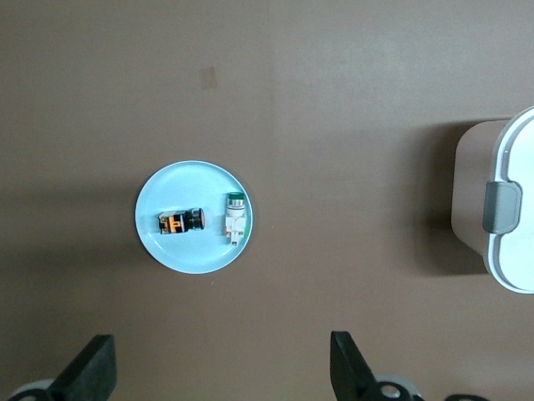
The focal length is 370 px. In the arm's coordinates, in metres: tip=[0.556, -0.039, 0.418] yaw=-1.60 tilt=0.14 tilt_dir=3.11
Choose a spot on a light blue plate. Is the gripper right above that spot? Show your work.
Light blue plate: at (185, 184)
Spot straight below the gripper: (241, 180)
Error right in the picture ≈ -0.089 m
Error up in the picture ≈ -0.006 m
Picture right, in the arm's axes = (cos(yaw), sin(yaw)) = (cos(-1.60), sin(-1.60)) = (-0.029, -1.000)
Picture up, in the arm's axes = (-sin(yaw), cos(yaw)) = (1.000, -0.029)
Move = error right × picture right + error up × picture up = -0.089 × (-0.029, -1.000) + (-0.006) × (1.000, -0.029) = (-0.003, 0.089) m
Goal = tip + move = (0.556, -0.039) + (-0.003, 0.089) = (0.553, 0.050) m
Distance to move = √((-0.003)² + 0.089²) = 0.089 m
Lined up (within 0.02 m)? 0.089 ≥ 0.02, so no
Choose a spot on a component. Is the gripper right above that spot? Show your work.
Component: at (173, 221)
Spot straight below the gripper: (241, 180)
Error right in the picture ≈ -0.106 m
Error up in the picture ≈ -0.057 m
Picture right, in the arm's axes = (cos(yaw), sin(yaw)) = (cos(-1.60), sin(-1.60)) = (-0.029, -1.000)
Picture up, in the arm's axes = (-sin(yaw), cos(yaw)) = (1.000, -0.029)
Move = error right × picture right + error up × picture up = -0.106 × (-0.029, -1.000) + (-0.057) × (1.000, -0.029) = (-0.054, 0.108) m
Goal = tip + move = (0.556, -0.039) + (-0.054, 0.108) = (0.502, 0.069) m
Distance to move = √((-0.054)² + 0.108²) = 0.121 m
Lined up (within 0.02 m)? 0.121 ≥ 0.02, so no
